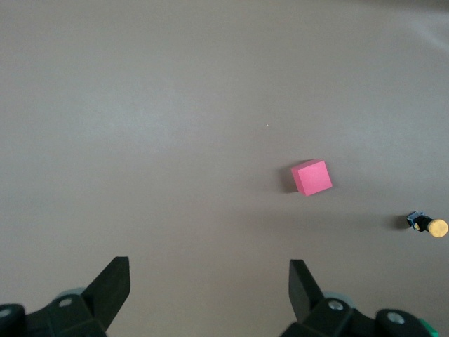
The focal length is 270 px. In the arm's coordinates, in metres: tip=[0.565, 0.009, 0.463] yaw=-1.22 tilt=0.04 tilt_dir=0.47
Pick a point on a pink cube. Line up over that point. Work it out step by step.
Pink cube: at (311, 175)
Going straight down, the gripper lands at: (223, 189)
Gap right in the image: about 0.185 m
Gap up in the image: about 0.034 m
Image right, in the arm's axes = (cos(yaw), sin(yaw)) = (cos(-1.22), sin(-1.22)) = (0.344, -0.939)
Image up, in the arm's axes = (-sin(yaw), cos(yaw)) = (0.939, 0.344)
Move = gap right * image right + gap up * image up = 0.185 * (0.344, -0.939) + 0.034 * (0.939, 0.344) = (0.096, -0.162) m
Goal = tip + move = (0.565, 0.009) + (0.096, -0.162) = (0.661, -0.153) m
Length of the move = sqrt(0.096^2 + (-0.162)^2) = 0.188 m
Already lined up (within 0.02 m)? 0.188 >= 0.02, so no
